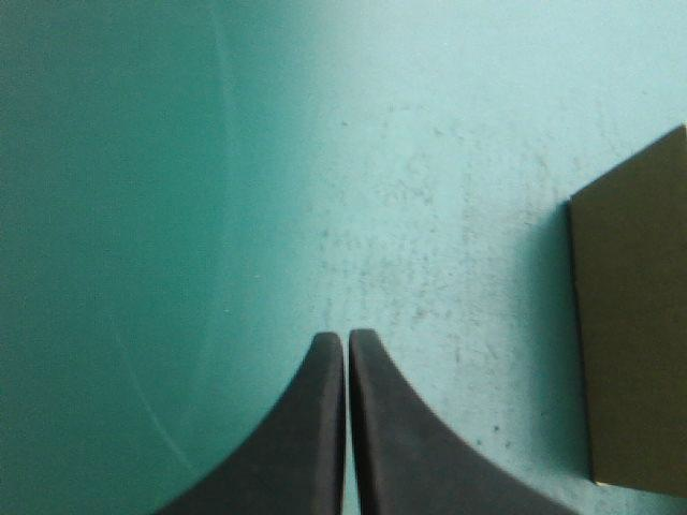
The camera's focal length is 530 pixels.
depth to the surface at [240, 378] - 30.1 centimeters
larger camera distance the surface at [644, 401] or the surface at [610, 208] - The surface at [610, 208]
which farther the surface at [239, 457] vs the surface at [172, 129] - The surface at [172, 129]
3D distance between the surface at [227, 16] and the surface at [239, 457] - 36.5 centimeters
the surface at [593, 106] z distance from camera - 38.5 centimeters
the surface at [227, 16] camera range - 38.0 centimeters
